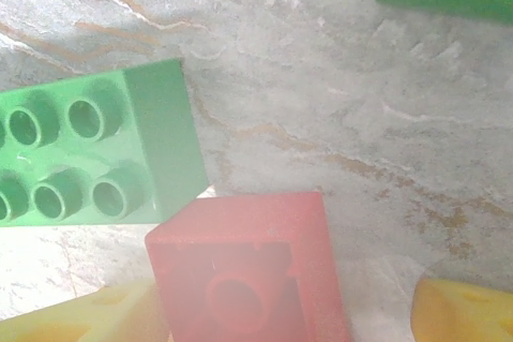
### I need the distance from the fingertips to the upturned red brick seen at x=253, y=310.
0.012 metres

